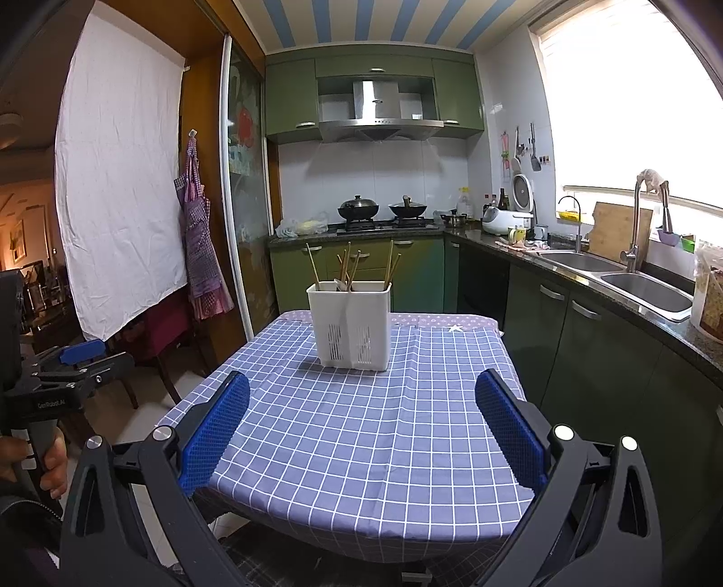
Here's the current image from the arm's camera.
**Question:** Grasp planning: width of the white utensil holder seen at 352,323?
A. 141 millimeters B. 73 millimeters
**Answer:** A

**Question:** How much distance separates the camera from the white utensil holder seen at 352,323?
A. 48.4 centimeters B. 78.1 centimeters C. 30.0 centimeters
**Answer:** A

